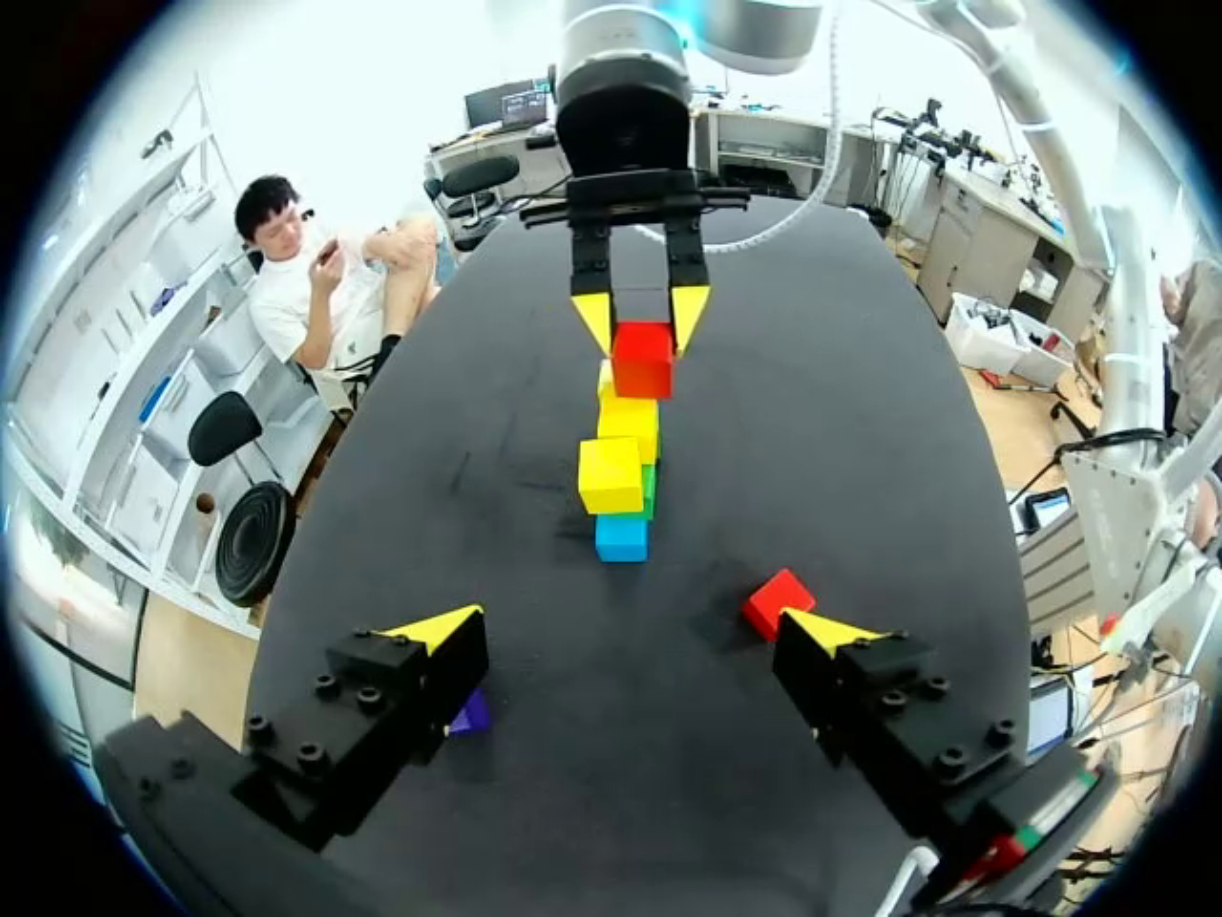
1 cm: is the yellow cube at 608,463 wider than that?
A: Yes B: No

A

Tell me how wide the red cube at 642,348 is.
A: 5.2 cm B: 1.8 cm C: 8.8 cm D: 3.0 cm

D

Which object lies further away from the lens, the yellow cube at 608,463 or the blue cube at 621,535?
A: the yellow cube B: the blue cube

B

